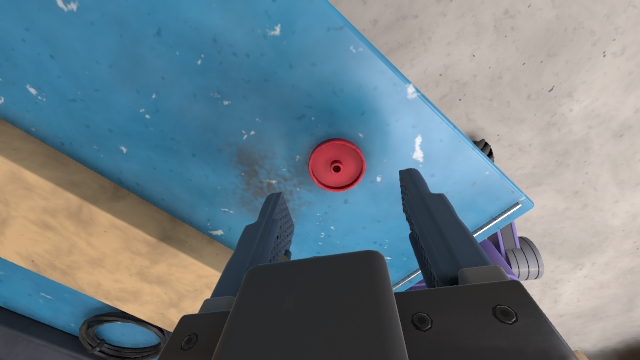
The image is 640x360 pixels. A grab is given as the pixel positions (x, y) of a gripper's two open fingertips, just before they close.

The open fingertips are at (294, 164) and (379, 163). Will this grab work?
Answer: Yes

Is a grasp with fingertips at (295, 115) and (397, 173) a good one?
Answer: No

